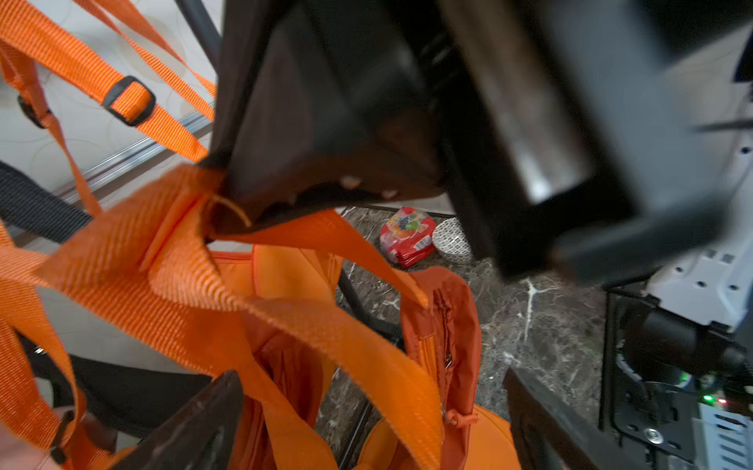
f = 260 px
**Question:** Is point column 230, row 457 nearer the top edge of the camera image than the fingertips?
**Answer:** No

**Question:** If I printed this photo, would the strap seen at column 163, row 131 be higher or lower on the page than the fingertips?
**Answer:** Higher

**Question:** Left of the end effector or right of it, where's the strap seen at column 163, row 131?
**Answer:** Left

